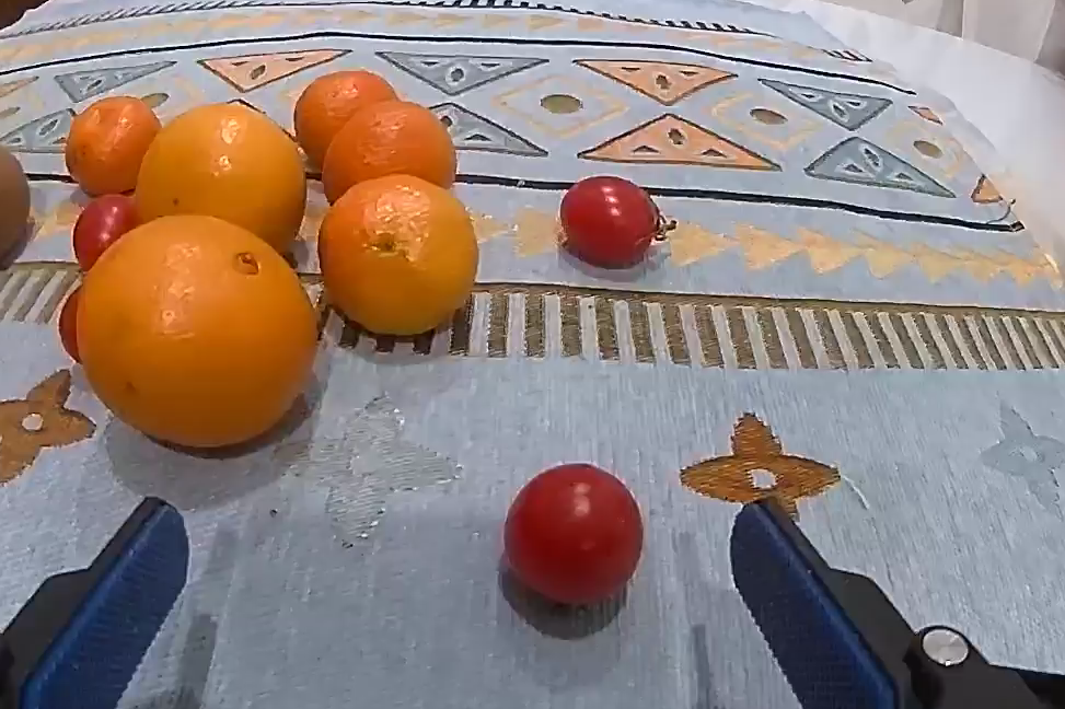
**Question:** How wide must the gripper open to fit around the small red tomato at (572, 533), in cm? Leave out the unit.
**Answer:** 2.8

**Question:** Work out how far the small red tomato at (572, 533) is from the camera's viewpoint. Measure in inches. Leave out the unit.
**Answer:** 4.9

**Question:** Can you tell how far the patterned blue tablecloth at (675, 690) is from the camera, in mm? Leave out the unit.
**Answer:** 119

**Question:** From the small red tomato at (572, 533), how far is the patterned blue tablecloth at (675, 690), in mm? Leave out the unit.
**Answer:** 43

